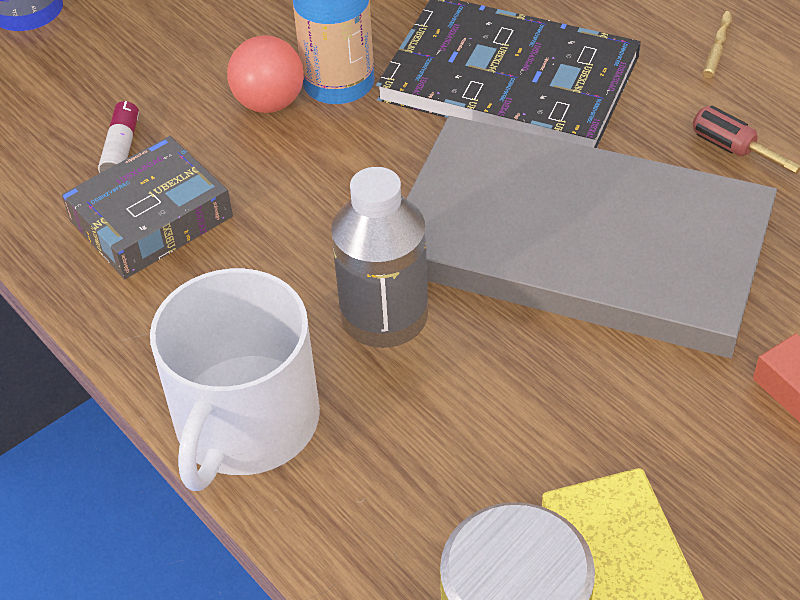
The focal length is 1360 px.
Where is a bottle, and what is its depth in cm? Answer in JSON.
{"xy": [380, 261], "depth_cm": 81.3}
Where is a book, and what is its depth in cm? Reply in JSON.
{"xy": [510, 71], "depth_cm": 102.3}
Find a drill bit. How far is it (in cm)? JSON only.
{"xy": [717, 47], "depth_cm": 104.3}
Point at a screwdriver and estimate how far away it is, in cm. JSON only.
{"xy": [734, 136], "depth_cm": 96.4}
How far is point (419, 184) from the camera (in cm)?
93.9
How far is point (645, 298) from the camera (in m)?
0.866
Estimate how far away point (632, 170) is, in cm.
94.0
